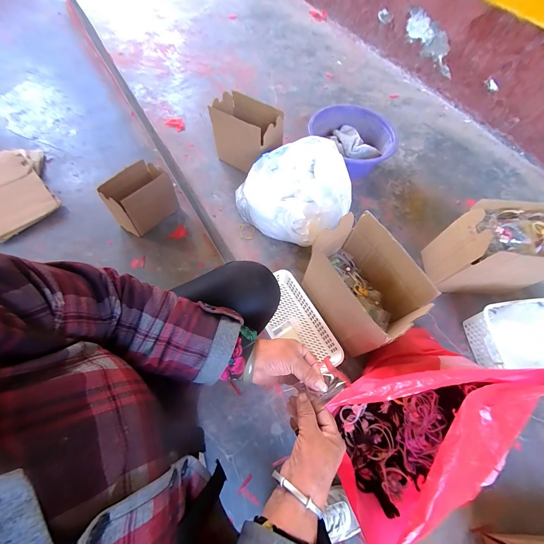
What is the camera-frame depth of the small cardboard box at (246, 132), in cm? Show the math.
Edges: (245, 95), (245, 172)
Physical size across the view ≈ 24.6 cm
Size in the image = 172 − 95 = 77 px
Focal length ≈ 260 px
Depth = focal length × physical size / size in the image = 260 × 24.6 / 77 = 83.1 cm
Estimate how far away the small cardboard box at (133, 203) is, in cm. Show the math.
Edges: (113, 216), (169, 177)
Physical size across the view ≈ 24.3 cm
Size in the image = √((169 − 113)² + (216 − 177)²) = 68 px
Depth = focal length × physical size / size in the image = 260 × 24.3 / 68 = 92.9 cm
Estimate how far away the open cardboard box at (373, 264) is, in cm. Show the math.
Edges: (322, 232), (402, 334)
Physical size across the view ≈ 29.2 cm
Size in the image = √((402 − 322)² + (334 − 232)²) = 130 px
Depth = focal length × physical size / size in the image = 260 × 29.2 / 130 = 58.4 cm
